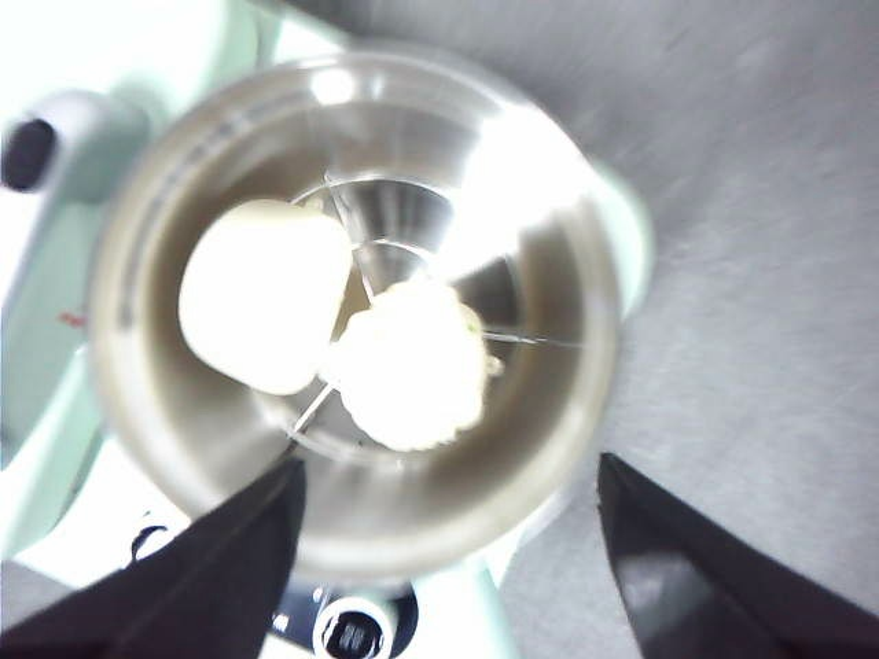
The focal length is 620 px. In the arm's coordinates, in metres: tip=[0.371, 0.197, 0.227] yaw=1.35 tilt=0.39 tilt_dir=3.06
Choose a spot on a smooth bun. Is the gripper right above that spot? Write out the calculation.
Smooth bun: pixel (263, 294)
Going straight down, the gripper lands at: (464, 421)
Error right in the picture: about -0.061 m
Error up in the picture: about 0.040 m
Picture right, in the arm's axes = (cos(yaw), sin(yaw)) = (cos(1.35), sin(1.35)) = (0.219, 0.976)
Picture up, in the arm's axes = (-sin(yaw), cos(yaw)) = (-0.976, 0.219)
Move = error right * picture right + error up * picture up = -0.061 * (0.219, 0.976) + 0.040 * (-0.976, 0.219) = (-0.052, -0.051) m
New position = tip + move = (0.371, 0.197) + (-0.052, -0.051) = (0.319, 0.146) m
Length of the move = sqrt((-0.052)^2 + (-0.051)^2) = 0.073 m
Lined up (within 0.02 m)? 0.073 >= 0.02, so no
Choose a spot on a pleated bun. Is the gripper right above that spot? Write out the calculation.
Pleated bun: pixel (408, 361)
Going straight down, the gripper lands at: (464, 421)
Error right in the picture: about -0.019 m
Error up in the picture: about 0.019 m
Picture right, in the arm's axes = (cos(yaw), sin(yaw)) = (cos(1.35), sin(1.35)) = (0.219, 0.976)
Picture up, in the arm's axes = (-sin(yaw), cos(yaw)) = (-0.976, 0.219)
Move = error right * picture right + error up * picture up = -0.019 * (0.219, 0.976) + 0.019 * (-0.976, 0.219) = (-0.023, -0.014) m
New position = tip + move = (0.371, 0.197) + (-0.023, -0.014) = (0.348, 0.183) m
Length of the move = sqrt((-0.023)^2 + (-0.014)^2) = 0.027 m
Lined up (within 0.02 m)? 0.027 >= 0.02, so no
